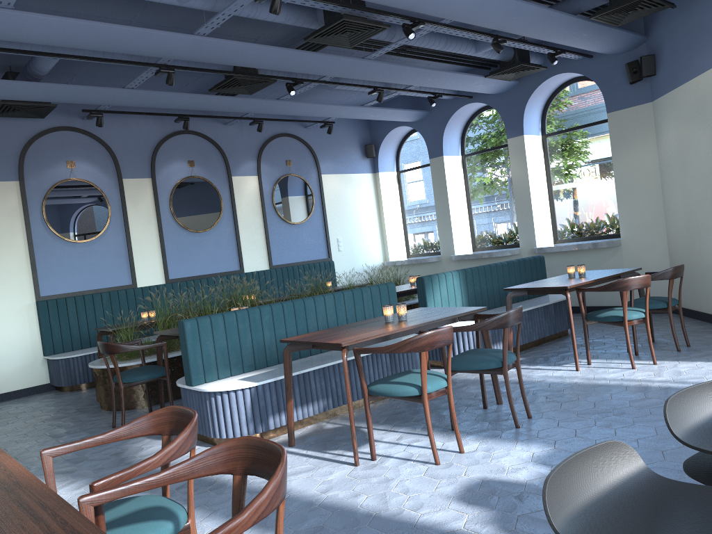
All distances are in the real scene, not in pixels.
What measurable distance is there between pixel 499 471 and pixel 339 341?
1.21 metres

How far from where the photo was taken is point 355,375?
16.6 feet

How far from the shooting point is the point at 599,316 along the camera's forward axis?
17.9 ft

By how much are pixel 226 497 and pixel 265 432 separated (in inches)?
39.8

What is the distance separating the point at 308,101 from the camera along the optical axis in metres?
10.5

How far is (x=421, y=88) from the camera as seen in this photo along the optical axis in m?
9.44

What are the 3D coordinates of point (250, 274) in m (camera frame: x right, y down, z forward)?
(-1.66, 0.12, 9.74)

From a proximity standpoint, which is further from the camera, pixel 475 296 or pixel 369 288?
pixel 475 296

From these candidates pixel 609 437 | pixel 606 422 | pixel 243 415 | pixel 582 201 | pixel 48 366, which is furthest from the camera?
pixel 582 201

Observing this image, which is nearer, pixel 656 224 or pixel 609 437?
pixel 609 437

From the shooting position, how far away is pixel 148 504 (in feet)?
7.46

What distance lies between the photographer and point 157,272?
884 cm

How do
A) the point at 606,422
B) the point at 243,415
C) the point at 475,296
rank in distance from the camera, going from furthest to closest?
the point at 475,296, the point at 243,415, the point at 606,422

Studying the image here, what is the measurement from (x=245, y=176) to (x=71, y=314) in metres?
3.38

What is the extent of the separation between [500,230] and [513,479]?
739 cm

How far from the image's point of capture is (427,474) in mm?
3494

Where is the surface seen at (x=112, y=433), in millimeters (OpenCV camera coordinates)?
(-961, 657, 2433)

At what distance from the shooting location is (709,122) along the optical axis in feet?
21.0

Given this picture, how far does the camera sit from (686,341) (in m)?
5.87

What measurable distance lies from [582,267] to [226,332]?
3.58 meters

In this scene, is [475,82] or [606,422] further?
[475,82]

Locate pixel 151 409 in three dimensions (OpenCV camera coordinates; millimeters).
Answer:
(-1941, 1359, 5864)

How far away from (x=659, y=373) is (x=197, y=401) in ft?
12.1
